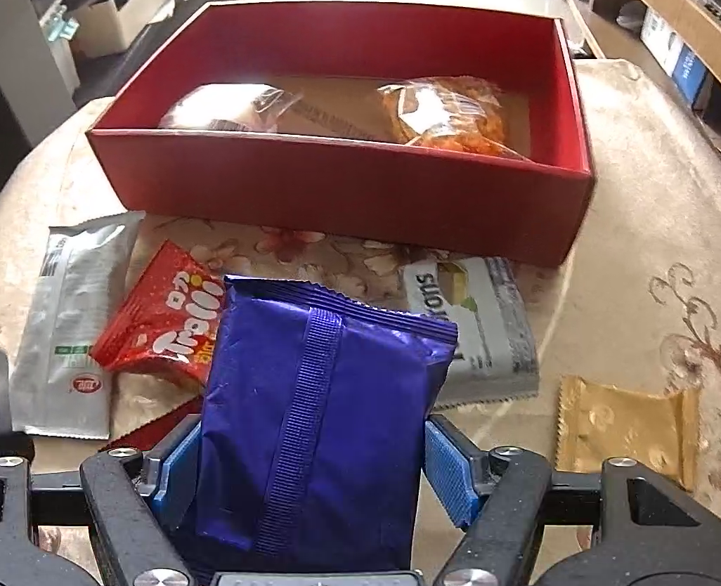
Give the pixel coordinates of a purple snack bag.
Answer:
(320, 407)

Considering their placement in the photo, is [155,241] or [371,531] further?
[155,241]

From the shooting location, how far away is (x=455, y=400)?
234mm

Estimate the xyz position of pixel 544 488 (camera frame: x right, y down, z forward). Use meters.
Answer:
(0.031, 0.032, 0.080)

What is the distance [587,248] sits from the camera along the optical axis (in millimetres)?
284

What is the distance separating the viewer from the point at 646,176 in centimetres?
31.6

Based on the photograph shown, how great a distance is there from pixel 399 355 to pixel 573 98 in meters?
0.210

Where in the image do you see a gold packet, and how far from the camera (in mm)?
(626, 426), 214 mm

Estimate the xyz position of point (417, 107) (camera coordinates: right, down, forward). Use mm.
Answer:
(36, -112, 302)

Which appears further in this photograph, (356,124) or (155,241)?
(356,124)

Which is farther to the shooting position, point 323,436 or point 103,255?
point 103,255

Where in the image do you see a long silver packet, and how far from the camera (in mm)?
[74,324], 246 mm

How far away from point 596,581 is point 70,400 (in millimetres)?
251

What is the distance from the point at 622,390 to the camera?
223 mm

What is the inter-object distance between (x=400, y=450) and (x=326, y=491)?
21mm

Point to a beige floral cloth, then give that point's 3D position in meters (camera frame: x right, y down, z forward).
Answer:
(672,253), at (0.190, -0.025, 0.279)

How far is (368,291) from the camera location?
274mm

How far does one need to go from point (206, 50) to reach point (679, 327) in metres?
0.378

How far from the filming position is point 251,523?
114 mm

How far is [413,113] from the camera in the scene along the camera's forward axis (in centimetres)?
30.0

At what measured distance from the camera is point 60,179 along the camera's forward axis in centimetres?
34.7

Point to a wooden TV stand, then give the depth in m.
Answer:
(706, 29), 0.451 m

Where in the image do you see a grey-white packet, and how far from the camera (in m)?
(489, 324), 0.240 m
